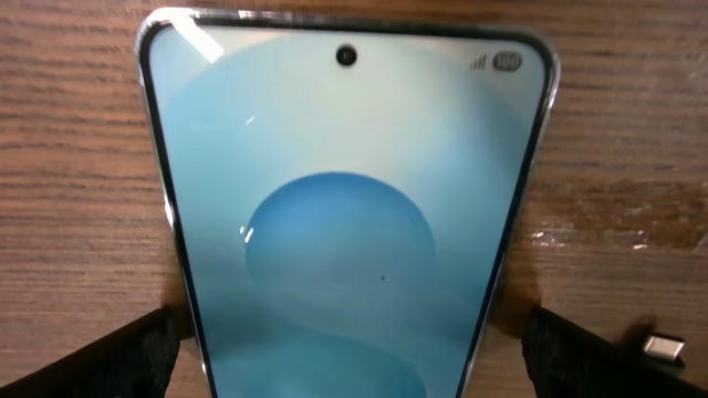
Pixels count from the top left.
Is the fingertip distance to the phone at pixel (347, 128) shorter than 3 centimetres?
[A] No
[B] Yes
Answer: A
